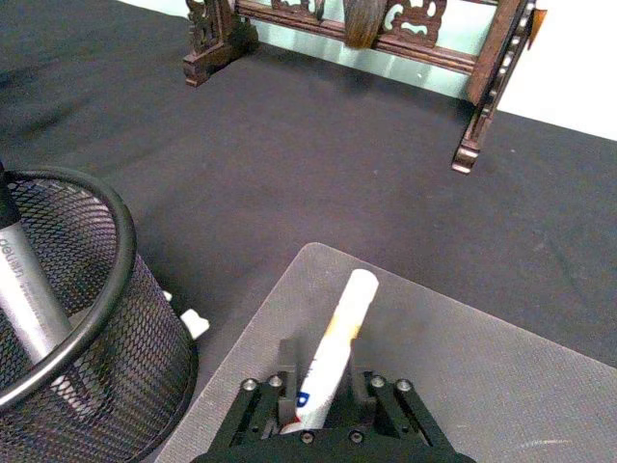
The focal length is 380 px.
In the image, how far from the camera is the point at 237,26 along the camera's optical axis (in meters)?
0.36

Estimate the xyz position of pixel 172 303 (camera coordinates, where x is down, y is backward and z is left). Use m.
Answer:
(0.038, -0.203, 0.072)

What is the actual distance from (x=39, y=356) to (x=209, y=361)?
73mm

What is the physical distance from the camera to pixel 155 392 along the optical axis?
0.14 meters

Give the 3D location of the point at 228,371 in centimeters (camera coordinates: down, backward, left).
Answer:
(6.6, -17.8, 3.6)

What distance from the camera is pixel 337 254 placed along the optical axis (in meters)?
0.22

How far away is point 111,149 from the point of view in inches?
11.39

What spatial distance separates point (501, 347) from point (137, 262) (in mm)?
171

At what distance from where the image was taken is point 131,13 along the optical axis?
1.498 ft

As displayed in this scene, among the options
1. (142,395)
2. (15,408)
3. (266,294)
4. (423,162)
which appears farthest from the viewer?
(423,162)

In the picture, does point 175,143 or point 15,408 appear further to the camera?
point 175,143

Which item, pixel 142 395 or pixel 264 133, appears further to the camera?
pixel 264 133

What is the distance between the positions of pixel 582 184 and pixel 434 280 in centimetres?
14.8

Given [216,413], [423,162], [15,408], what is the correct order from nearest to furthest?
[15,408] → [216,413] → [423,162]

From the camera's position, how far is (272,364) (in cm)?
18.0

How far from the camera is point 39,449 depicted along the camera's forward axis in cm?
11.0

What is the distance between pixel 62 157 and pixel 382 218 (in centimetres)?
23.9

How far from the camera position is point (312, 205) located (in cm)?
25.2

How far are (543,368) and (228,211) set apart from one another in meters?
0.19

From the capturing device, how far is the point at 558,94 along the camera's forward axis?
0.30m

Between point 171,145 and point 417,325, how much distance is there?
0.22 m

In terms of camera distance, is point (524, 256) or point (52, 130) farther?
point (52, 130)

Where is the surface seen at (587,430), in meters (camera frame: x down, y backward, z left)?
(0.086, -0.163, -0.121)
